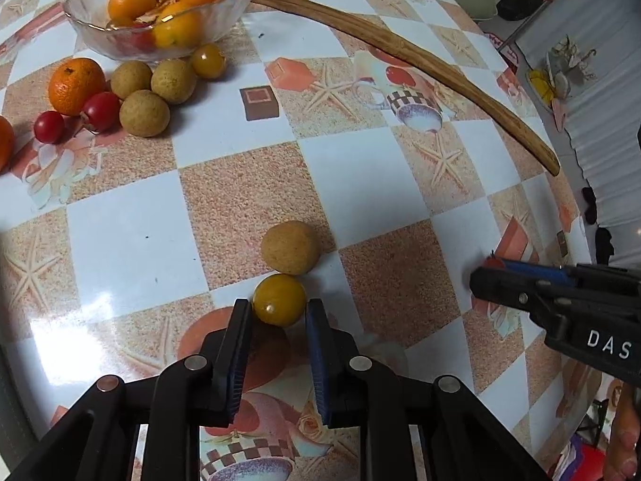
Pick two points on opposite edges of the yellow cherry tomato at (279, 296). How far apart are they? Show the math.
Physical span ≈ 2.2 cm
Edges: (273, 324), (285, 274)
Span in the image = √((285 - 273)² + (324 - 274)²) = 51 px
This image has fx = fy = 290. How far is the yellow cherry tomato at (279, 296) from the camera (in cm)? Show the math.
Depth = focal length × physical span / span in the image = 290 × 2.2 / 51 = 12.5 cm
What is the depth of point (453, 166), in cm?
17.4
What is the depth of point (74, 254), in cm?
12.1
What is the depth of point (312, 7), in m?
0.181
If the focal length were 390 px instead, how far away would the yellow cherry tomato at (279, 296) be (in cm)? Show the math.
Depth = focal length × physical span / span in the image = 390 × 2.2 / 51 = 16.8 cm
